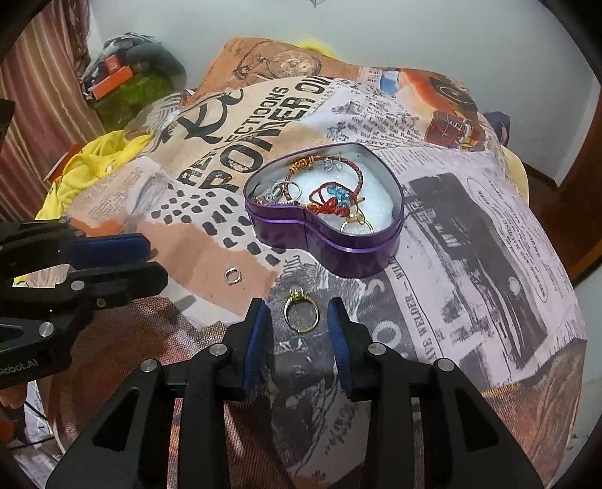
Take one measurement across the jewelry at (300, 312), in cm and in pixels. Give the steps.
Physical size ≈ 2.2 cm
Endpoints: (287, 298), (314, 328)
Size in pixels = √((314 − 287)² + (328 − 298)²) = 40 px
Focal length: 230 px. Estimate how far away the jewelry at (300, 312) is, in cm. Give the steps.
Depth = focal length × physical size / size in pixels = 230 × 2.2 / 40 = 12.7 cm
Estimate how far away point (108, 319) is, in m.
0.102
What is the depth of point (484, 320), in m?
0.096
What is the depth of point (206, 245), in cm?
15.2
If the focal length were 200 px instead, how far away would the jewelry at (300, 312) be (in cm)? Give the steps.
Depth = focal length × physical size / size in pixels = 200 × 2.2 / 40 = 11.0 cm
